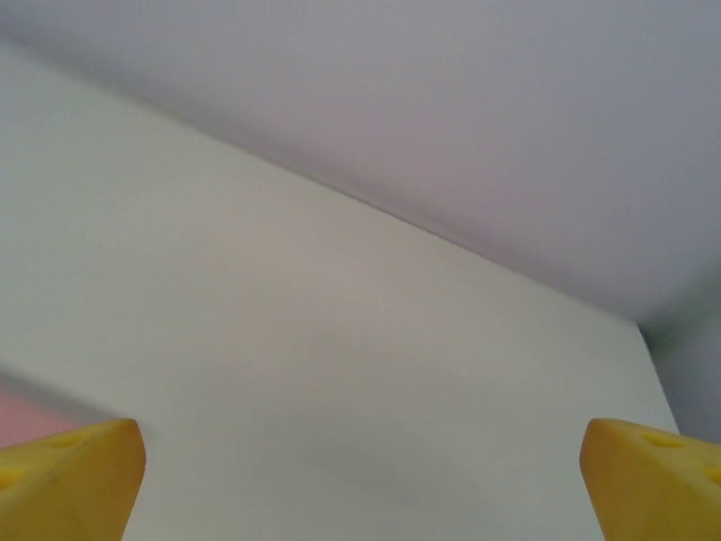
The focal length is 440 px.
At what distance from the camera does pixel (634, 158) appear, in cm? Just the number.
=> 46.4
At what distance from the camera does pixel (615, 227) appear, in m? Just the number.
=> 0.522
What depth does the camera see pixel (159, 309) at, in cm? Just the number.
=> 32.6
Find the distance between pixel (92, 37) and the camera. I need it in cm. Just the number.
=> 52.7
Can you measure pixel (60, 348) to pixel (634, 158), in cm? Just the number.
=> 54.5
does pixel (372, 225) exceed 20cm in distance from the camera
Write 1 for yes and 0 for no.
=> 1
